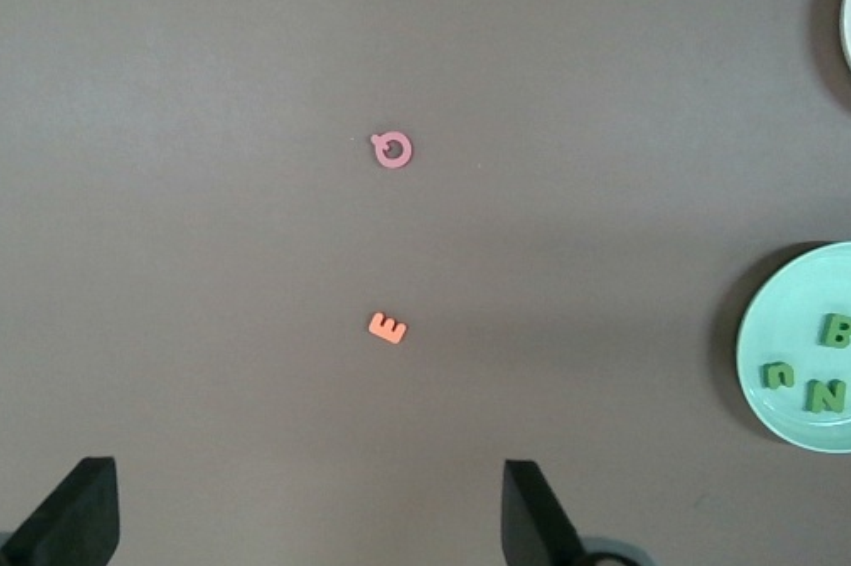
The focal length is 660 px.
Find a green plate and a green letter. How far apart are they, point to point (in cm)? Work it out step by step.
Green plate: at (796, 331), depth ≈ 61.1 cm
Green letter: at (838, 331), depth ≈ 60.5 cm
Difference across the image ≈ 3.6 cm
Depth difference = 61.1 − 60.5 = 0.6 cm
Straight-line distance = √(difference across the image² + depth difference²) = √(3.6² + 0.6²) = 3.6 cm
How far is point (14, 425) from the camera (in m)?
0.65
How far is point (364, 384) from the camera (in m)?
0.63
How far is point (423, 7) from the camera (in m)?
0.58
